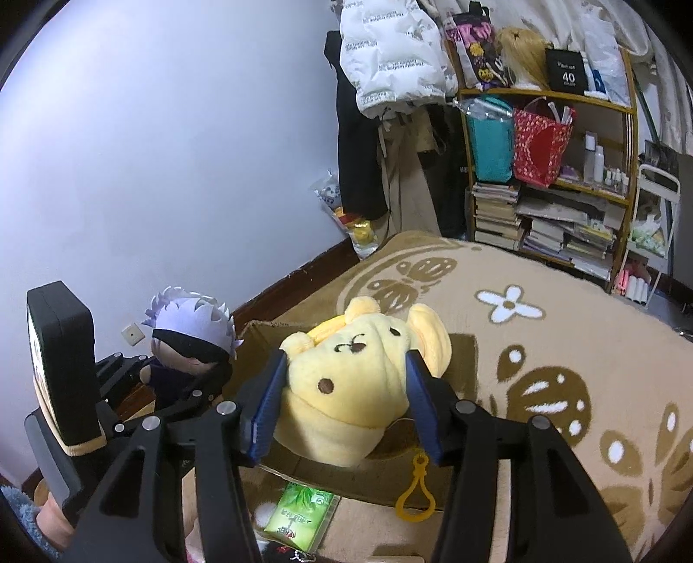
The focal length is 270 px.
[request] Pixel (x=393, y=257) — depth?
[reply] 22.1 inches.
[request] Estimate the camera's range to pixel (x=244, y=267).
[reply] 44.4 inches.
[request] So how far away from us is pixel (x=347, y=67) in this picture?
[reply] 24.3 inches.
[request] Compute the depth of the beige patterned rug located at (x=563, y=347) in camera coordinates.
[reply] 10.2 inches.
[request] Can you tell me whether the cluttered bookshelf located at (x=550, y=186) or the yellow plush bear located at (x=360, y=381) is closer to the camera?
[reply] The yellow plush bear.
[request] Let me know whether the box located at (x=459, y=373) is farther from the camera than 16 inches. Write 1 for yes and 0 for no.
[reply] 0
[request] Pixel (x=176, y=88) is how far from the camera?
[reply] 25.8 inches.
